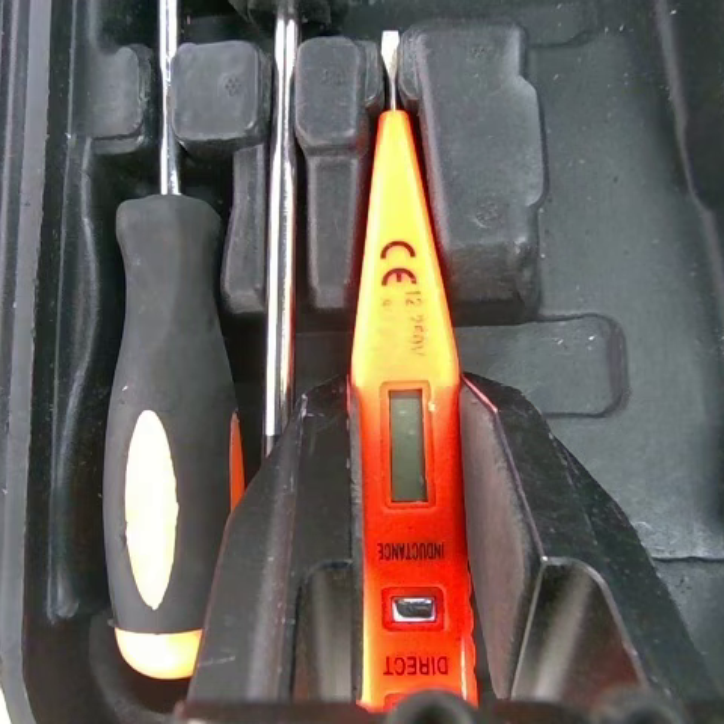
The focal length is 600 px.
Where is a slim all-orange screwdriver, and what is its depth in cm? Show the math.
Pixel: (401, 323)
Endpoints: (354, 409), (457, 406)
Size in pixels = √((457 − 354)² + (409 − 406)²) = 103 px
Actual size ≈ 1.6 cm
Depth = focal length × actual size ÷ size in pixels = 600 × 1.6 ÷ 103 = 9.3 cm
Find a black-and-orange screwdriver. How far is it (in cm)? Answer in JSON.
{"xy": [168, 483], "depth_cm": 9.4}
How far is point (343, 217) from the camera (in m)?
0.10
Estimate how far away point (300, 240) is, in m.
0.11
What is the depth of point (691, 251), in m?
0.11
